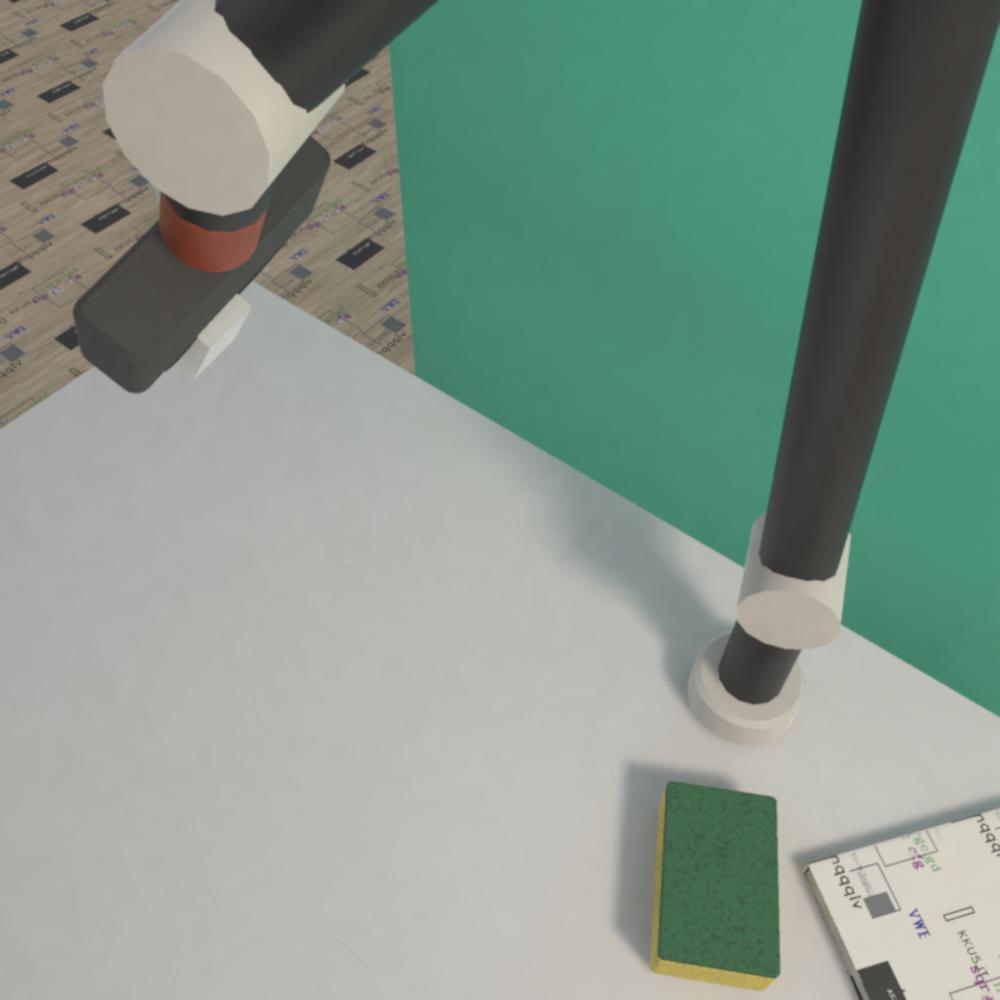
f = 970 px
the depth at the sponge near (x=716, y=887)? A rough figure will do.
Approx. 0.58 metres
the depth at the spot at (x=143, y=152)? A rough figure will do.
Approx. 0.32 metres
the depth at the spot at (x=215, y=232)? A rough figure will do.
Approx. 0.40 metres
the depth at the spot at (x=385, y=637)? A rough figure will do.
Approx. 0.72 metres
the depth at the spot at (x=248, y=262)? A rough figure will do.
Approx. 0.46 metres
the depth at the spot at (x=895, y=839)? A rough figure will do.
Approx. 0.62 metres
What distance is there between the sponge near (x=716, y=887) and the spot at (x=671, y=549)? A rough figure will do.
Approx. 0.28 metres
Distance of the spot at (x=323, y=108) relative to the spot at (x=248, y=262)? A rough figure will do.
Approx. 0.14 metres
